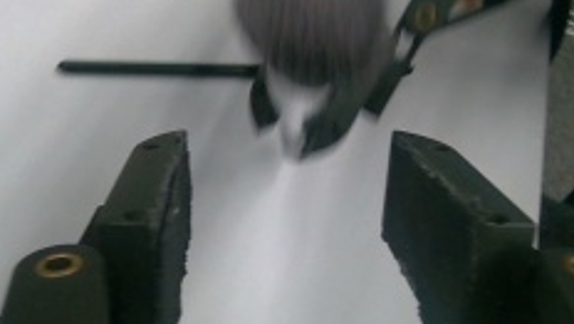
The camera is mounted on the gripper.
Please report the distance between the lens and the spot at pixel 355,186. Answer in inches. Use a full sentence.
The spot at pixel 355,186 appears at a camera distance of 9.4 in.
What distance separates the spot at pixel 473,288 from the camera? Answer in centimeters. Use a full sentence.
Relative to the camera, the spot at pixel 473,288 sits at a depth of 7.7 cm.
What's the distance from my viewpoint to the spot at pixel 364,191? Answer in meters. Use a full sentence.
From the lens, the spot at pixel 364,191 is about 0.238 m away.
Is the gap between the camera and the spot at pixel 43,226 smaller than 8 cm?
No.
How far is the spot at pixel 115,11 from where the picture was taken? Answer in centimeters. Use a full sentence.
In this image, the depth of the spot at pixel 115,11 is roughly 25.4 cm.
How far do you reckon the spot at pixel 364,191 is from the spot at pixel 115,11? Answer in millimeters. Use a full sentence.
The direct distance between the spot at pixel 364,191 and the spot at pixel 115,11 works out to 147 mm.
